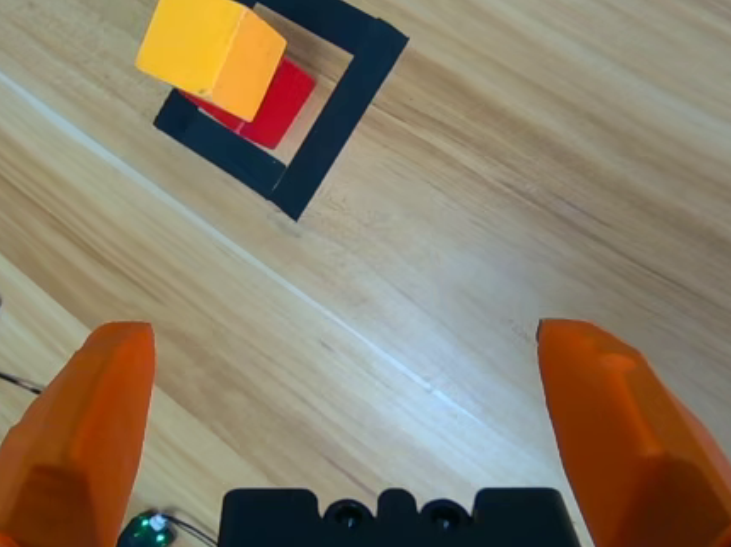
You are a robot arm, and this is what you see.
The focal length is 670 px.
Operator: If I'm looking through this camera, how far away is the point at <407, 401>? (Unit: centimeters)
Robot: 31.9
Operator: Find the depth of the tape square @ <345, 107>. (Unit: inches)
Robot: 13.0
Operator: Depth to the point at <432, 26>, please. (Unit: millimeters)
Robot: 318
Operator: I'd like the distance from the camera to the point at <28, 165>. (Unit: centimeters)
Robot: 38.5
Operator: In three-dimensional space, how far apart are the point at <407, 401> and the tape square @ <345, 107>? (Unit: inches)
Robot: 5.7
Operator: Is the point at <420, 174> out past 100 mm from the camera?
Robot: yes
